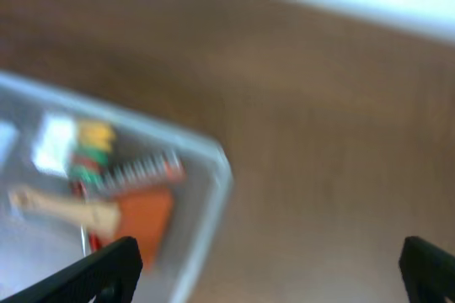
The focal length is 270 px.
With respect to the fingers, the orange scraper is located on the left.
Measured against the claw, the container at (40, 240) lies left.
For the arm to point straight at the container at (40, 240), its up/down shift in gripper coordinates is 7.4 inches down.
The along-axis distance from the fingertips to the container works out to 8.1 inches.
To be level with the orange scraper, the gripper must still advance 7.6 inches.
